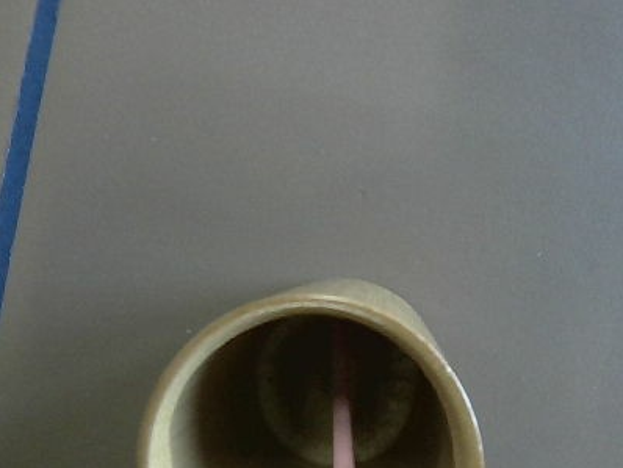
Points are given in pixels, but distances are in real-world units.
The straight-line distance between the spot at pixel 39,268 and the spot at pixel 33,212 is 2.4 cm.
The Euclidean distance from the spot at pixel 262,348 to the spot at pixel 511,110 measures 14.1 cm.
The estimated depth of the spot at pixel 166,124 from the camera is 30.8 cm.
